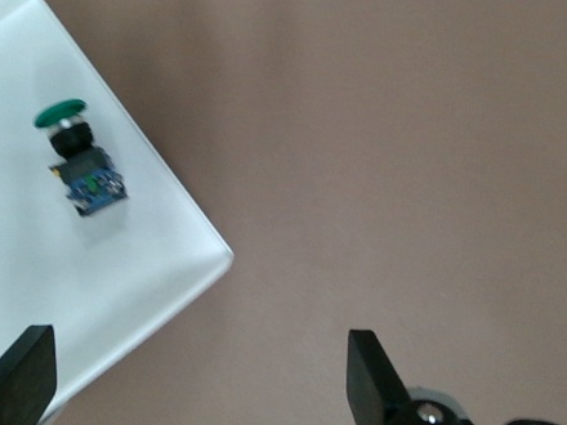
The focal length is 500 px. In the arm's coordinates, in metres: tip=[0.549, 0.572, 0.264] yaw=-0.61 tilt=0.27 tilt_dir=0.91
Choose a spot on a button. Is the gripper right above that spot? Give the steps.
Button: at (81, 166)
Where the gripper would land: (220, 278)
Gap right in the picture ≈ -0.091 m
Gap up in the picture ≈ 0.084 m
Picture right, in the arm's axes = (cos(yaw), sin(yaw)) = (cos(-0.61), sin(-0.61)) = (0.820, -0.573)
Picture up, in the arm's axes = (-sin(yaw), cos(yaw)) = (0.573, 0.820)
Move = gap right * picture right + gap up * picture up = -0.091 * (0.820, -0.573) + 0.084 * (0.573, 0.820) = (-0.026, 0.121) m
Goal = tip + move = (0.549, 0.572) + (-0.026, 0.121) = (0.523, 0.693) m
Length of the move = sqrt((-0.026)^2 + 0.121^2) = 0.124 m
Lined up (within 0.02 m)? 0.124 >= 0.02, so no
